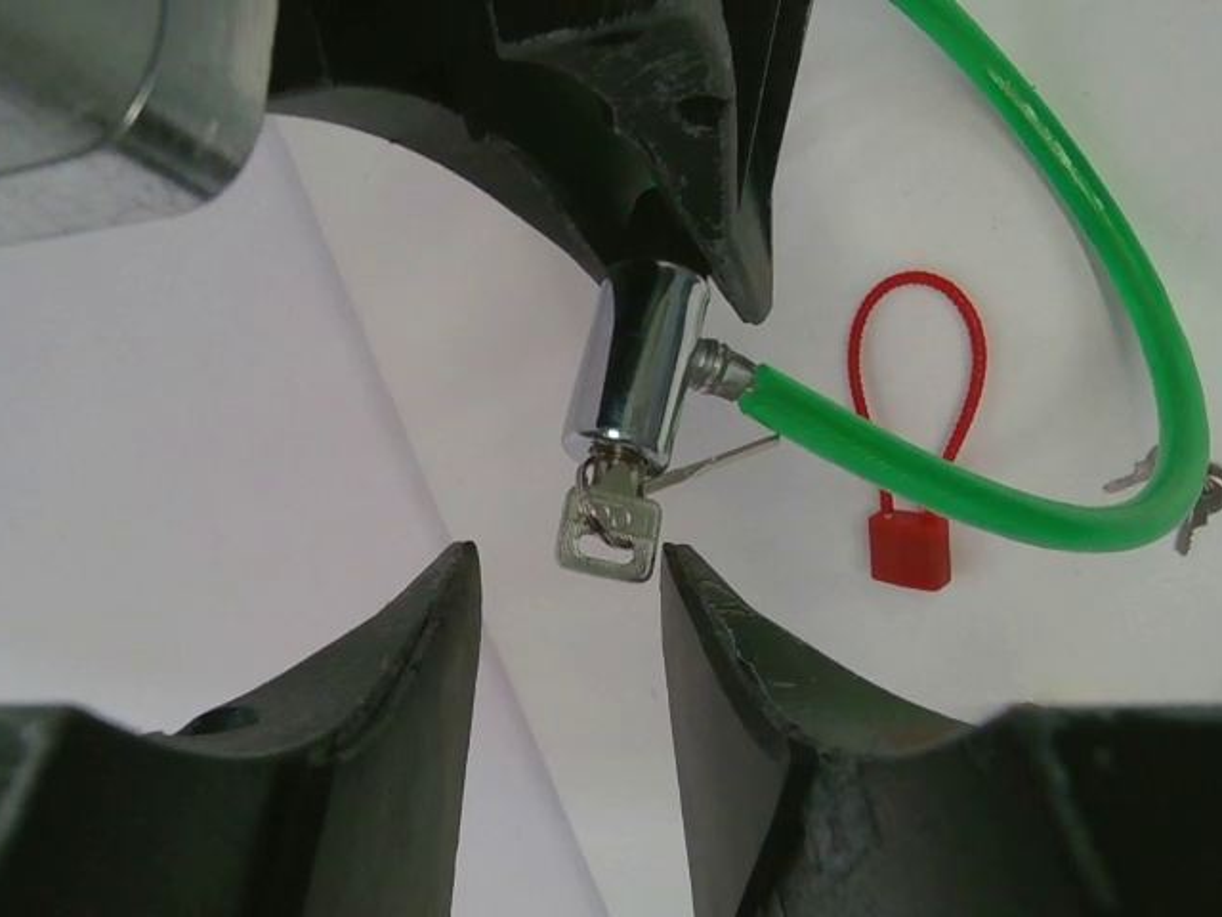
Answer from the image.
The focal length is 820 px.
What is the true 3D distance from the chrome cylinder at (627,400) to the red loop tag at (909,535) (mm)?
About 260 mm.

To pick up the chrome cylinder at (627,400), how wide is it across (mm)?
About 20 mm.

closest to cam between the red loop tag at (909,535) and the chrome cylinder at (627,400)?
The chrome cylinder.

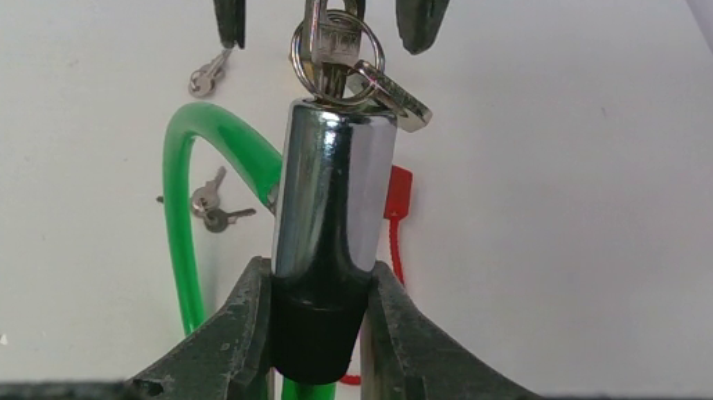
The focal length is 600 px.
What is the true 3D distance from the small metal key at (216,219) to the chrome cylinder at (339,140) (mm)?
About 255 mm.

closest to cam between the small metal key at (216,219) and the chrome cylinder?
The chrome cylinder.

